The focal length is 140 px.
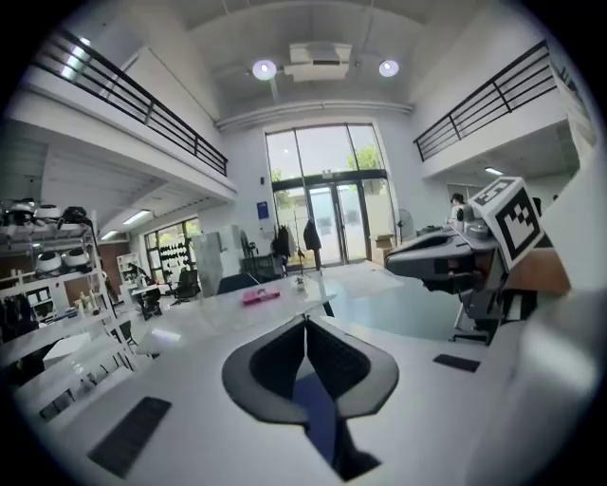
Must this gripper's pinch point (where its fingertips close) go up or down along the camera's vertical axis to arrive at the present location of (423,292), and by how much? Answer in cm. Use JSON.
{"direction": "down", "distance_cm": 67.8}

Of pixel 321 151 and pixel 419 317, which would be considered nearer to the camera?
pixel 419 317

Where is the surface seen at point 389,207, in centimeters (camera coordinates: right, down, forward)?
(270.5, -122.9, 411.8)

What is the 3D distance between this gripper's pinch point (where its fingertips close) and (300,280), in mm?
941

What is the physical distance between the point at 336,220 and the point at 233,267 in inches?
126.95

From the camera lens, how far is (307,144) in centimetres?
403.6

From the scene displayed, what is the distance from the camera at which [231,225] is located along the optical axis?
3.73 metres

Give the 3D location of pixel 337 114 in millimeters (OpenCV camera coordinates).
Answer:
(1048, -4221, 3598)

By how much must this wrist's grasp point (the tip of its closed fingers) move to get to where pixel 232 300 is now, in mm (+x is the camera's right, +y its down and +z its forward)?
(-546, 358, 870)

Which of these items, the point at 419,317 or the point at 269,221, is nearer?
the point at 419,317

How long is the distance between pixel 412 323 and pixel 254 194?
4.48 meters

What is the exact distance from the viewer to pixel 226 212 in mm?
3994

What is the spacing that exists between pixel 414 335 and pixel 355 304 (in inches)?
39.07

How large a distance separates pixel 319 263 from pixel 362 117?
5043mm

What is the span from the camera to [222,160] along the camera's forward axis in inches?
143.05

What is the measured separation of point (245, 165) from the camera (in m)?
3.89

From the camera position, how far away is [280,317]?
682 millimetres

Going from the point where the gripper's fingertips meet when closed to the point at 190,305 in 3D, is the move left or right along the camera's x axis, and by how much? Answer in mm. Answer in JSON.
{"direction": "left", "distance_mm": 930}

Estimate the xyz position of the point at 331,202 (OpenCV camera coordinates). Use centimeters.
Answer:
(81.5, -130.5, 419.0)

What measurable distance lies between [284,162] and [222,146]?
2.12 meters

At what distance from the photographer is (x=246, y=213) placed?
157.65 inches

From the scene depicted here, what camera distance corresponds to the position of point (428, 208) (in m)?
3.77

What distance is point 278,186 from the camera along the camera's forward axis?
13.512 ft

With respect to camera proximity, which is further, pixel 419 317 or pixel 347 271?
pixel 347 271

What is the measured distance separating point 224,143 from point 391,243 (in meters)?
6.04
